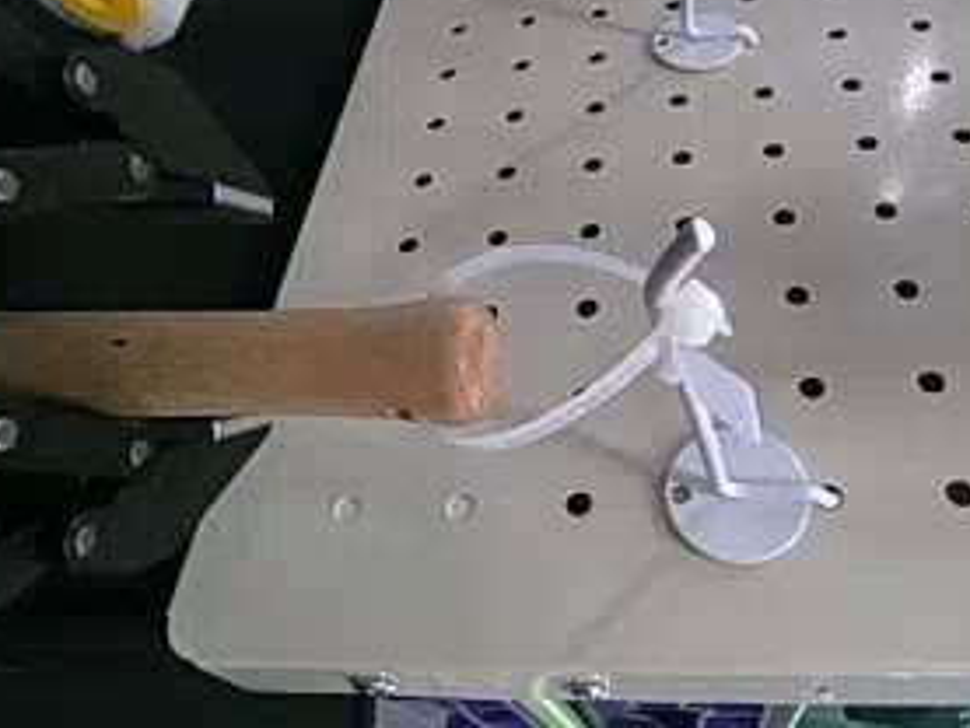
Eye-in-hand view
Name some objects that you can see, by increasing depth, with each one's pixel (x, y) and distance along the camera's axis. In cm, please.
- white metal hook: [695, 239]; 9.1 cm
- white ring holder: [737, 491]; 17.2 cm

